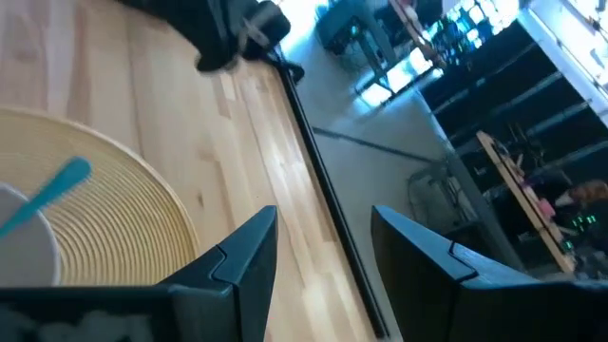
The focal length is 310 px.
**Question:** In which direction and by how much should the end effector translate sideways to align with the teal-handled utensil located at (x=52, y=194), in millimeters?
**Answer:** Left 217mm.

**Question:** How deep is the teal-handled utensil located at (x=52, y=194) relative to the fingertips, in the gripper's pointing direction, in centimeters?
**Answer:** 13.2cm.

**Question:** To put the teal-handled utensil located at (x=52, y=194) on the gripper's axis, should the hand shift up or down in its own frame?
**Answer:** Down.

